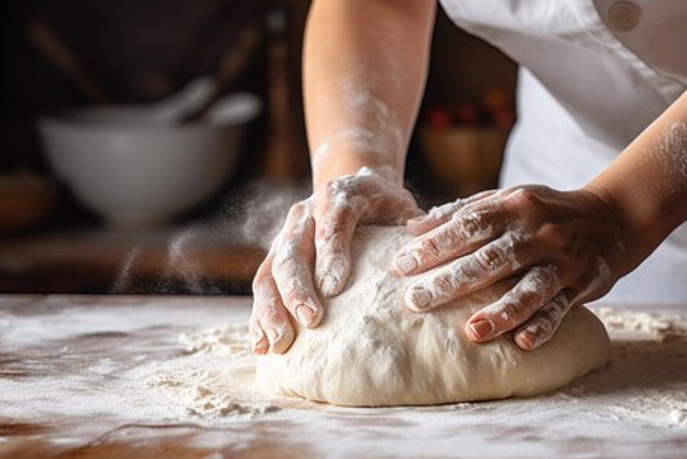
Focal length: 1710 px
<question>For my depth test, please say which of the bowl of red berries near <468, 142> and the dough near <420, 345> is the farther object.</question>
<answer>The bowl of red berries</answer>
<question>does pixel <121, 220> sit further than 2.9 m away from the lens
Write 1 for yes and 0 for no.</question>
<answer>0</answer>
